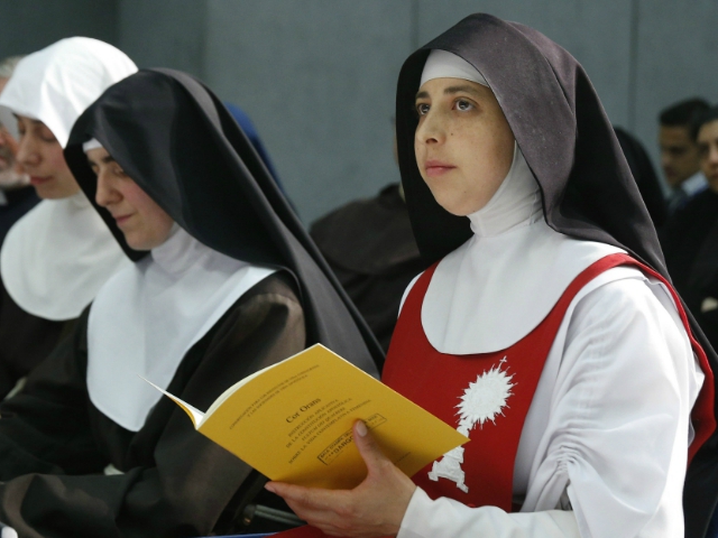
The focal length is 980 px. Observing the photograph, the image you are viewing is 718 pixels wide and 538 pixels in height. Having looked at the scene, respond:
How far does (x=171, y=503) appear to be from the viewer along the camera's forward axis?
2171mm

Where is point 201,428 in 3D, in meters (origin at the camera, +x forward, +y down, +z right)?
(1.50, 0.24, -0.24)

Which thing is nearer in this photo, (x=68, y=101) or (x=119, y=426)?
(x=119, y=426)

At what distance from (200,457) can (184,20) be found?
14.4 ft

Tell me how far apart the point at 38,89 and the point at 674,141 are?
4.57 m

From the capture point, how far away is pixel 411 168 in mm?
2179

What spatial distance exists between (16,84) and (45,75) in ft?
0.39

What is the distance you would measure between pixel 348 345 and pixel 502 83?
99 cm

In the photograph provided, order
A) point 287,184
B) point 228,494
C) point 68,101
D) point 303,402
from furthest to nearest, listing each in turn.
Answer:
point 287,184, point 68,101, point 228,494, point 303,402

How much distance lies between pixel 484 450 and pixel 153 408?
1.02m

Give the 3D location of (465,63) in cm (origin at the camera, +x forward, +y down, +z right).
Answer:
(185, -39, 20)

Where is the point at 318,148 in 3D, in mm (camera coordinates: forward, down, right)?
(6456, -791, -268)

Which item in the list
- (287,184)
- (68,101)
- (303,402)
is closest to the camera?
(303,402)

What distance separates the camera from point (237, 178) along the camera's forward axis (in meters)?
2.50

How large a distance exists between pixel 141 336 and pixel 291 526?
2.37 ft

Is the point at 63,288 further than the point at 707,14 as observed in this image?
No

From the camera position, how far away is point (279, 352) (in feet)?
7.67

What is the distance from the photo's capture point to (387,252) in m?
4.62

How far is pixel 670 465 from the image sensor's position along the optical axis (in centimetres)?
153

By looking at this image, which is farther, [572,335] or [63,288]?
[63,288]

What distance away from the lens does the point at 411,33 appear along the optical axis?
6.51 m

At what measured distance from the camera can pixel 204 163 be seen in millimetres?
2570

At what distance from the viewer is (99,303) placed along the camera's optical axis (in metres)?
2.88
